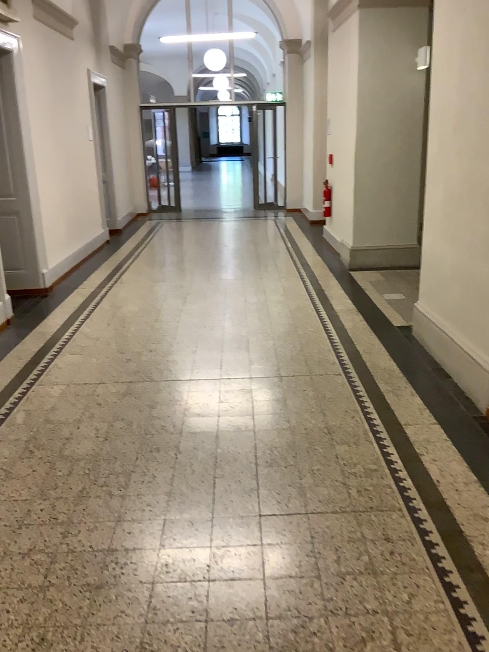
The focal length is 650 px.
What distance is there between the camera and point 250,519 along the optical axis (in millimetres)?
2715

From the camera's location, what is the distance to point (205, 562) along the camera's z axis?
2.45m

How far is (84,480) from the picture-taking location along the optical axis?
306 cm

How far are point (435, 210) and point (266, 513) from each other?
264cm

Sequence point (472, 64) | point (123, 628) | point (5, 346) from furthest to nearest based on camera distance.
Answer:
point (5, 346) > point (472, 64) > point (123, 628)

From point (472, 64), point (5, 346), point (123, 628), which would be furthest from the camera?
point (5, 346)

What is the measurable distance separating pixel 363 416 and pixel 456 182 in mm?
1610

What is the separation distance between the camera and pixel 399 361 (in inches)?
173

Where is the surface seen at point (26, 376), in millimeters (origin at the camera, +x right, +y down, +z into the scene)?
(-1460, 342, 4362)

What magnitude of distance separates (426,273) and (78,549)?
3.17 m

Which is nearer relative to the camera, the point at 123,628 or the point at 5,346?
the point at 123,628

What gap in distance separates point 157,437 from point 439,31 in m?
3.06

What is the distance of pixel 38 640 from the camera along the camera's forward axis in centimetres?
209

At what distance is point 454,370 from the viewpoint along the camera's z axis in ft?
13.5

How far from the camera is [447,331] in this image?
14.1 ft

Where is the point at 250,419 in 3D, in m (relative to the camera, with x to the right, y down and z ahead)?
(0.04, 0.53, 3.66)

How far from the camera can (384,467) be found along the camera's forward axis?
308cm

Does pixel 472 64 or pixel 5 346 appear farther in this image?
pixel 5 346

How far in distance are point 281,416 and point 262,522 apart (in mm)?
1055

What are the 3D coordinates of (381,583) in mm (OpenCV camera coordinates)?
(487, 914, 2304)

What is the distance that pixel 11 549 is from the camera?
8.39 ft

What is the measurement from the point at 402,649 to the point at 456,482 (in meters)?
1.06
